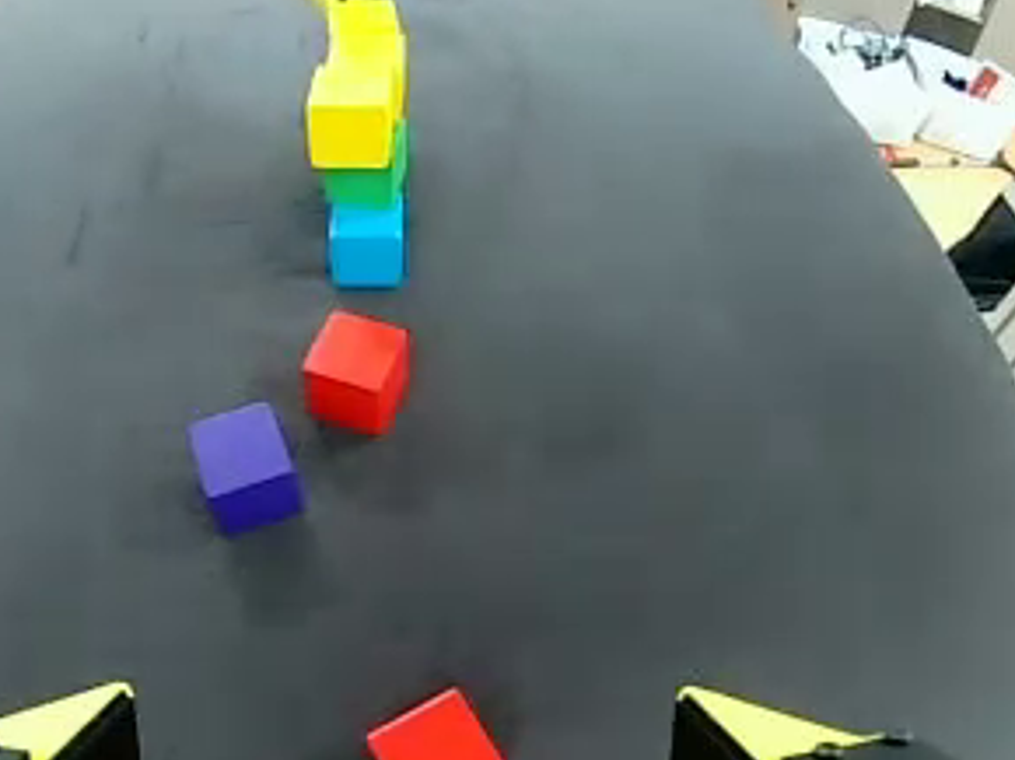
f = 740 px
<question>How far should the purple cube seen at [246, 474] move left/right, up/down and forward/back, in the camera's frame, to reach where the yellow cube seen at [355, 96] is? Use centimetres.</question>
<answer>right by 3.4 cm, up by 13.8 cm, forward by 1.4 cm</answer>
<question>Does the purple cube seen at [246, 474] measure under 7.4 cm across? (Y/N)</question>
<answer>Y</answer>
<question>what's the camera-frame offset from the red cube seen at [355, 362] to the purple cube seen at [246, 474] (left/right, up/down, forward/back)? Use centimetres.</question>
<answer>left by 3.5 cm, down by 3.9 cm, back by 2.4 cm</answer>
<question>In this photo, which way must the green cube seen at [355, 187] travel vertically to reach the red cube seen at [355, 362]: up or down?</question>
<answer>down</answer>
<question>Which side of the image should the green cube seen at [355, 187] move toward to become horizontally centred?</question>
<answer>right</answer>
